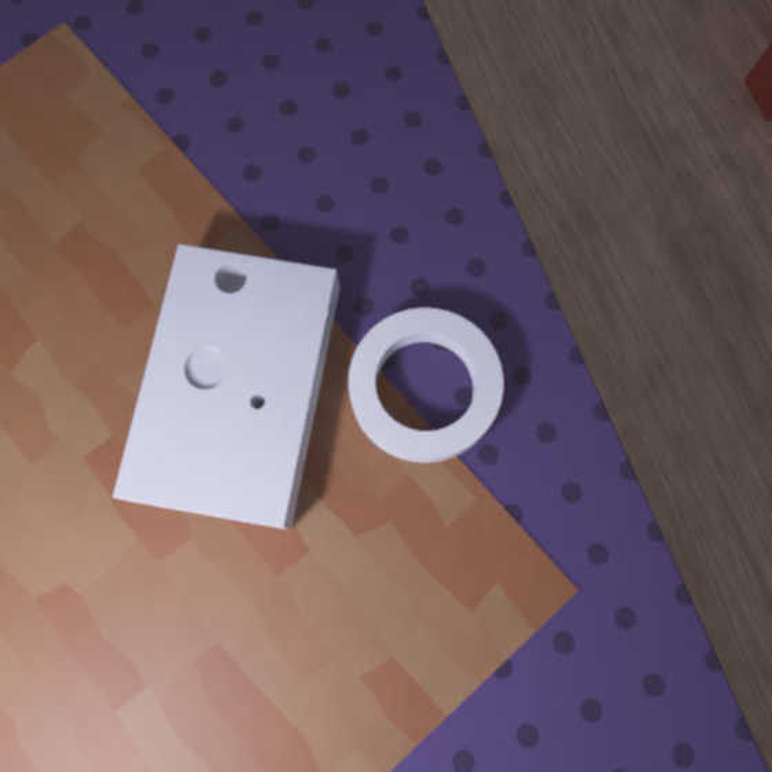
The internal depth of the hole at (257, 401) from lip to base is 1.9 cm.
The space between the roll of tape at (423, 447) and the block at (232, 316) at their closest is 2.3 cm.
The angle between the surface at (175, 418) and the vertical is 90°.
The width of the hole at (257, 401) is 1.1 cm.
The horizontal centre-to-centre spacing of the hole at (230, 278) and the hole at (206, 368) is 7.1 cm.
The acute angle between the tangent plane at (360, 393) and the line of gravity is 90°.
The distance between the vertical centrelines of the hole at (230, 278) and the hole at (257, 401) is 9.8 cm.
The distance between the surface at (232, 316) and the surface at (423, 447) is 17.1 cm.
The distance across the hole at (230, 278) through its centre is 2.4 cm.
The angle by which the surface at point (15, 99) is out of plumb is 90°.
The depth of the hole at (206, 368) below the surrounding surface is 0.5 cm.
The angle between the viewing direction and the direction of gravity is 14°.
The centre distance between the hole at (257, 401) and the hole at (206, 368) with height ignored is 4.6 cm.
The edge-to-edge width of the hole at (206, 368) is 3.2 cm.
